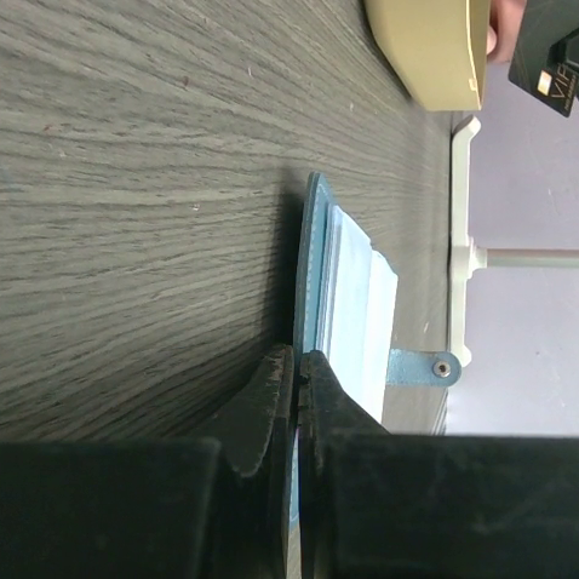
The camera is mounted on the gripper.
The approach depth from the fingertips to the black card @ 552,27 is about 222 mm.
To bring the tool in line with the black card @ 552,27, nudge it right.
